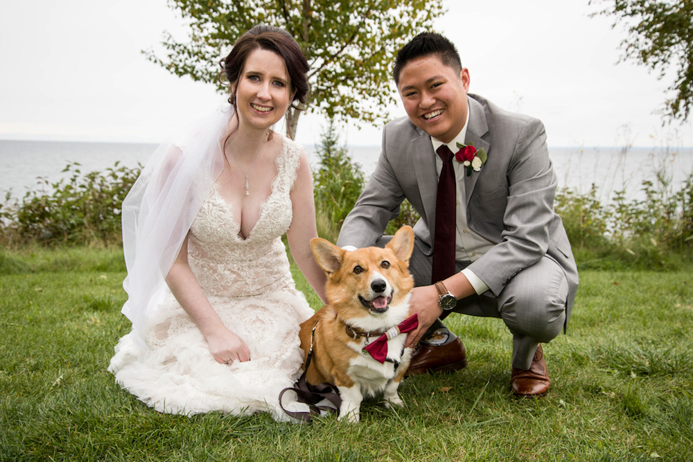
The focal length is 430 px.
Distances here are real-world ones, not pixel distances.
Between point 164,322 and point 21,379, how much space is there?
0.81m

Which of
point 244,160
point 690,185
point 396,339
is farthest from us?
point 690,185

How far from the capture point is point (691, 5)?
589 centimetres

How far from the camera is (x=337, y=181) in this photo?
641cm

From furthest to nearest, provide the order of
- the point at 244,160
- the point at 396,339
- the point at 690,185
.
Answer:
the point at 690,185, the point at 244,160, the point at 396,339

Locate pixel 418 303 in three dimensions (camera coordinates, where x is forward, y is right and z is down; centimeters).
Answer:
(219, 37, 37)

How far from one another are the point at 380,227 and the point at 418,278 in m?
0.40

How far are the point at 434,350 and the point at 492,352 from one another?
502 millimetres

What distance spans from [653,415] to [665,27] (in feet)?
21.2

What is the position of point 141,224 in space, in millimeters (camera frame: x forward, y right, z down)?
(2338, -1118, -34)

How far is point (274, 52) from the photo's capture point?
2.27m

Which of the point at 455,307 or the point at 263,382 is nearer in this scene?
the point at 263,382

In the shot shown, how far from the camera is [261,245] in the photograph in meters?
2.58

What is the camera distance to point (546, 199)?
2287mm

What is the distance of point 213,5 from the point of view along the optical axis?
648cm

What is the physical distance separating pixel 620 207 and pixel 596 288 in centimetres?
255

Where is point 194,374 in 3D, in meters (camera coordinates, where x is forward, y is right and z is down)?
(2.15, -0.76, 0.72)

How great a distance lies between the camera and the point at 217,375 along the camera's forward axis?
2.10 m

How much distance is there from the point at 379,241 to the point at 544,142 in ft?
3.69

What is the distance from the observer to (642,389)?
2.30 metres

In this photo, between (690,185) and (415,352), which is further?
(690,185)

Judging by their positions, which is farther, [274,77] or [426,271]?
[426,271]

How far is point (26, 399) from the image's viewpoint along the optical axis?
7.02 feet
